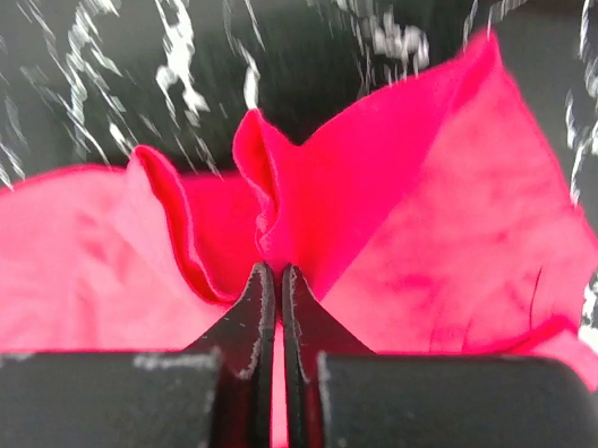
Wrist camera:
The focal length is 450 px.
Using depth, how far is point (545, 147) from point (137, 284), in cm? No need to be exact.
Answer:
~27 cm
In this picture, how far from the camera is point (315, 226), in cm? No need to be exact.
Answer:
~17 cm
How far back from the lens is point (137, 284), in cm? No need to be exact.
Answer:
~30 cm
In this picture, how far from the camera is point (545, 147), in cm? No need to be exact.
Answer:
~25 cm
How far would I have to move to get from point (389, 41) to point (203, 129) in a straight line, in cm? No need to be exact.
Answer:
~12 cm
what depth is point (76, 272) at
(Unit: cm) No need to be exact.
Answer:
~30 cm
